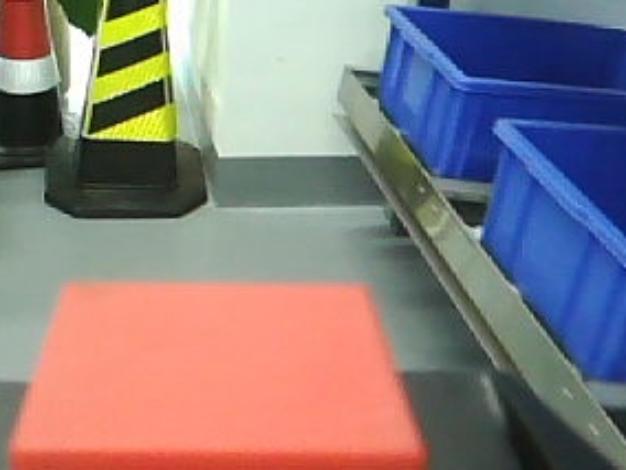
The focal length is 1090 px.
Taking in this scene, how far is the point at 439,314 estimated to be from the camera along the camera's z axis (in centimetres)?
192.2

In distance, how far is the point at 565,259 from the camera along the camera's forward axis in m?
1.251

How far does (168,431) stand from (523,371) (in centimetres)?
122.9

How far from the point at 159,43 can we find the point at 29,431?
2.018 meters

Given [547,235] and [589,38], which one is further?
[589,38]

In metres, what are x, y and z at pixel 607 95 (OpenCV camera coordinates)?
(0.410, -0.197, 1.567)

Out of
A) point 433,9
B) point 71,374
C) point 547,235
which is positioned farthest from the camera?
point 433,9

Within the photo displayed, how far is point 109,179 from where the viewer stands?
2.156 m

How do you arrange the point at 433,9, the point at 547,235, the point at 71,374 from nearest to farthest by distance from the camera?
the point at 71,374 < the point at 547,235 < the point at 433,9

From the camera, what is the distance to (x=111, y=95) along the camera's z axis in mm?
2077

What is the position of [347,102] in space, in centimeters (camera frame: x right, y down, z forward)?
(6.1, -23.3, 191.4)

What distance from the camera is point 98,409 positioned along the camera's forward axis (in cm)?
8.5

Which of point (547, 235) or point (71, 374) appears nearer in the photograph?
point (71, 374)

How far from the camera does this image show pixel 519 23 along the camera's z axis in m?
1.847

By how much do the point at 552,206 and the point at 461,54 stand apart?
0.631 m

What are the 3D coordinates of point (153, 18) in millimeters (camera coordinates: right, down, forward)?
(-301, -410, 2021)

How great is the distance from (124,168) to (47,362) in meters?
2.091

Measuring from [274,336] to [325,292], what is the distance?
11mm

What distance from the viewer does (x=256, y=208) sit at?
7.213ft

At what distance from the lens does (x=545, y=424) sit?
0.321 ft

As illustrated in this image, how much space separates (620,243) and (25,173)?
57.00 inches

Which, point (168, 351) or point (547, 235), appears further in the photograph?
point (547, 235)

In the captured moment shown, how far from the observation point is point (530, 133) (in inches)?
55.17
